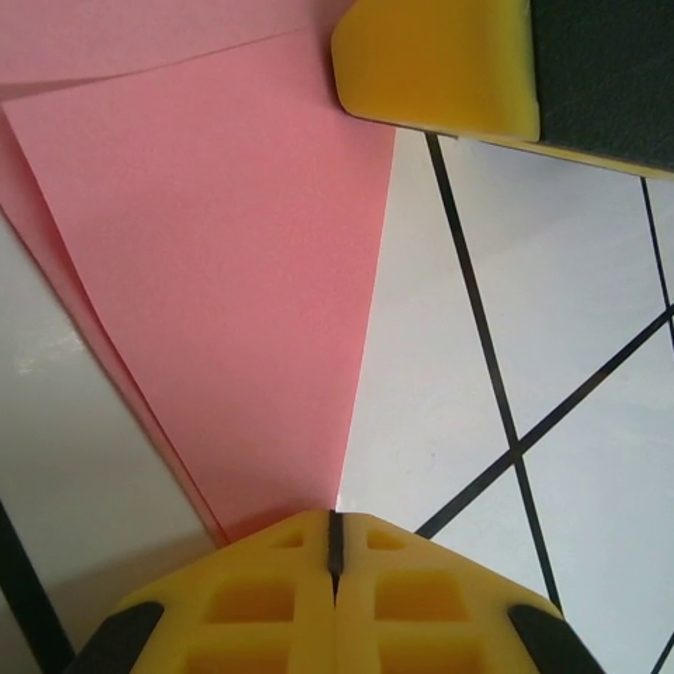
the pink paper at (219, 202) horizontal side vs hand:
left
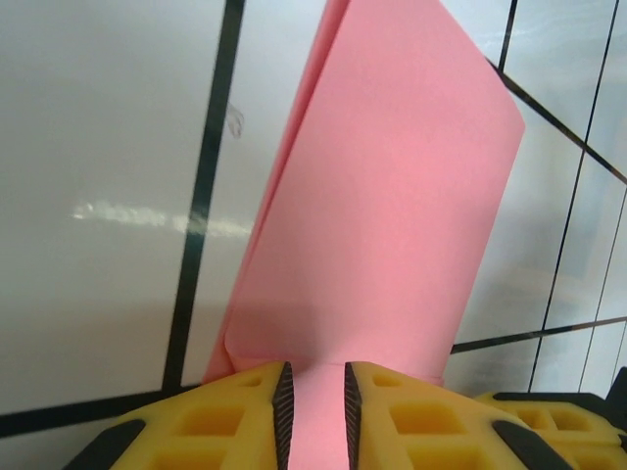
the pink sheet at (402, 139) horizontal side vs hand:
right
